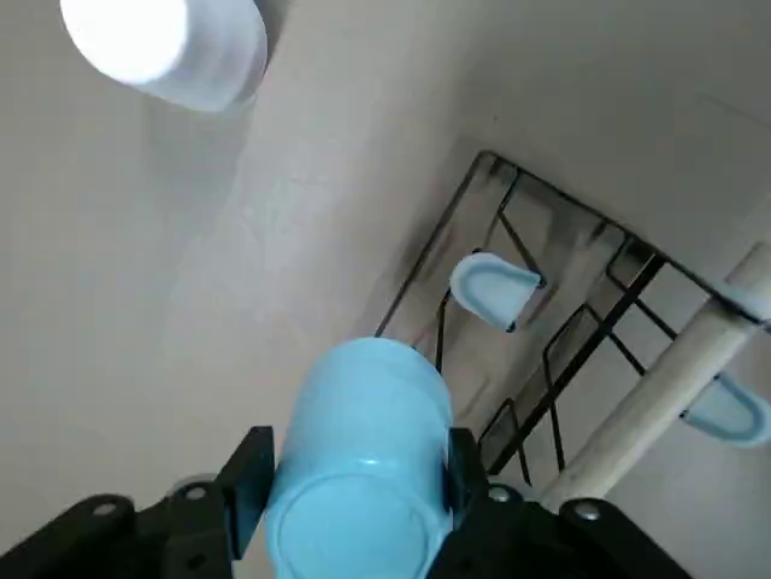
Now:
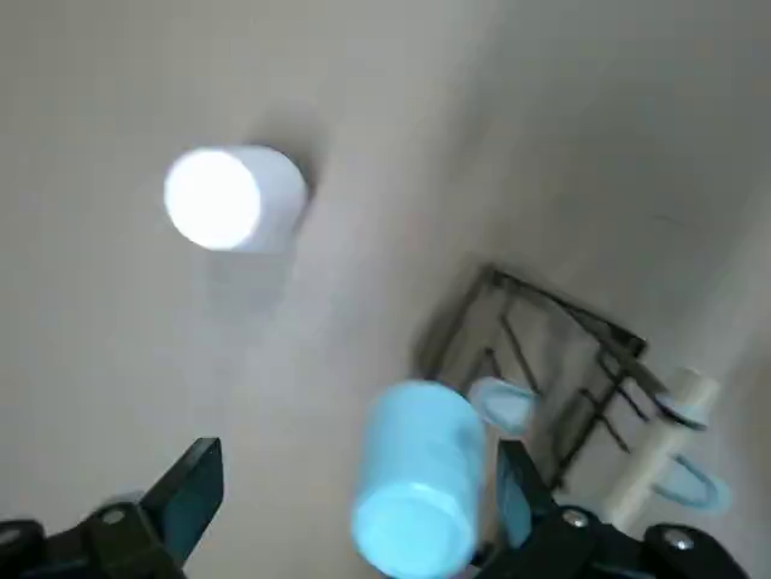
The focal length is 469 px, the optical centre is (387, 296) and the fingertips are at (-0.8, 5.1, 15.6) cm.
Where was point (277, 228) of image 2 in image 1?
[220, 75]
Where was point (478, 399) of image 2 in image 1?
[463, 275]
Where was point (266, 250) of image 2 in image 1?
[211, 111]
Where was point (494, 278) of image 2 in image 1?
[491, 165]
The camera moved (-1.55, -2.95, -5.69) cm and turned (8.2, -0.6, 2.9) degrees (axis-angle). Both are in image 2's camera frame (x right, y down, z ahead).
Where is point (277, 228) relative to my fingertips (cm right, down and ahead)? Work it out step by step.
In image 1: (220, 75)
Lens distortion: small
Without the rotation = (220, 75) rotated by (-8.2, 0.6, -2.9) degrees = (225, 161)
Disparity in y = 161 - 228 = -67 px
Pixels from centre = 161 - 296 = -135 px
Depth = (focal length * move down - pixels from centre * move ahead) / disparity = (469 * (-2.95) - (-135) * (-5.69)) / (-67) = (-1383.55 - 768.15) / (-67) = -2151.7 / (-67) = 32.1 cm
Right of the camera = (x - centre x) * depth / focal length = (277 - 387) * 32.1 / 469 = -7.5 cm
Down from the camera = (y - centre y) * depth / focal length = (228 - 296) * 32.1 / 469 = -4.7 cm
From the fingertips = (right, down, depth) - fingertips = (-7.5, -4.7, 32.1) - (-0.8, 5.1, 15.6) = (-6.7, -9.8, 16.5) cm
Between the fingers? no
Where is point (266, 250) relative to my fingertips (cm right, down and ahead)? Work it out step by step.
In image 1: (211, 111)
Lens distortion: small
Without the rotation = (211, 111) rotated by (-8.2, 0.6, -2.9) degrees = (217, 194)
Disparity in y = 194 - 250 = -56 px
Pixels from centre = 194 - 296 = -102 px
Depth = (focal length * move down - pixels from centre * move ahead) / disparity = (469 * (-2.95) - (-102) * (-5.69)) / (-56) = (-1383.55 - 580.38) / (-56) = -1963.93 / (-56) = 35.1 cm
Right of the camera = (x - centre x) * depth / focal length = (266 - 387) * 35.1 / 469 = -9.1 cm
Down from the camera = (y - centre y) * depth / focal length = (250 - 296) * 35.1 / 469 = -3.4 cm
From the fingertips = (right, down, depth) - fingertips = (-9.1, -3.4, 35.1) - (-0.8, 5.1, 15.6) = (-8.3, -8.5, 19.5) cm
Between the fingers? no
